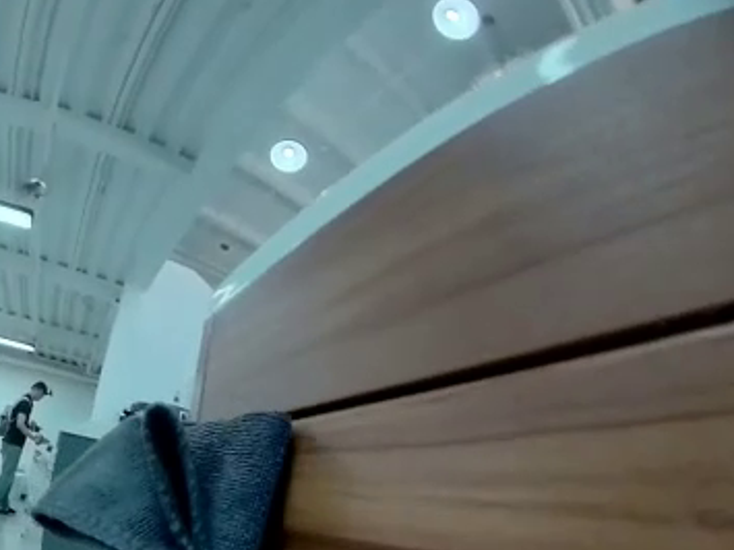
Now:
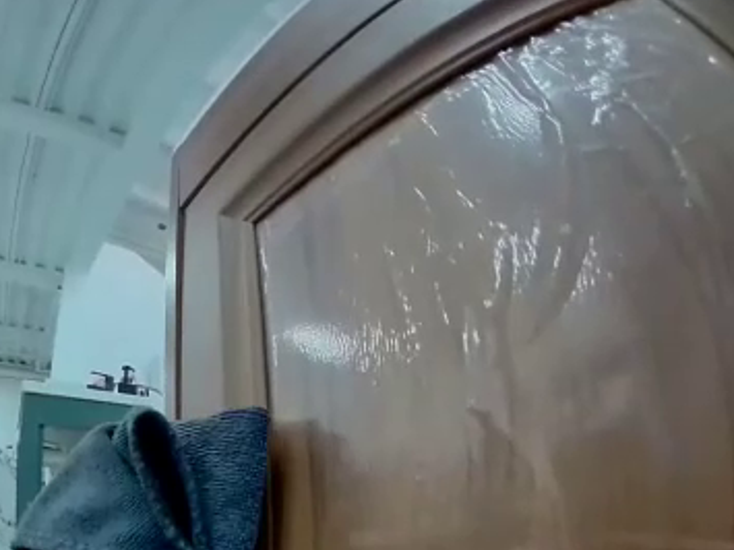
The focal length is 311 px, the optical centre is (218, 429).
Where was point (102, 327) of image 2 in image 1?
[154, 344]
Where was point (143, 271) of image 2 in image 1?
[201, 292]
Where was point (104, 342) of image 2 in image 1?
[155, 358]
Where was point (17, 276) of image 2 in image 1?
[78, 283]
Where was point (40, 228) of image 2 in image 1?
[104, 241]
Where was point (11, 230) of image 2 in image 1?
[76, 240]
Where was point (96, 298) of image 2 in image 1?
[152, 314]
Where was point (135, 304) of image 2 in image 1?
[190, 324]
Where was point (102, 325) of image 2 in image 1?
[155, 342]
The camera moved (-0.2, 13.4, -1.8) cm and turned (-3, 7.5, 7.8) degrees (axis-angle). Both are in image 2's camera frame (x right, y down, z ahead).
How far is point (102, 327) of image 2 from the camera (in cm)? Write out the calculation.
Match in image 1: (154, 344)
Lens distortion: small
Without the rotation = (154, 344) rotated by (3, -7.5, -7.8) degrees = (96, 335)
Disparity in y = 335 - 327 = 8 px, too small to triangulate
Depth: about 343.0 cm
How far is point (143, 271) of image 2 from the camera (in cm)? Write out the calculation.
Match in image 1: (201, 292)
Lens distortion: too large to triangulate
Depth: about 431.5 cm
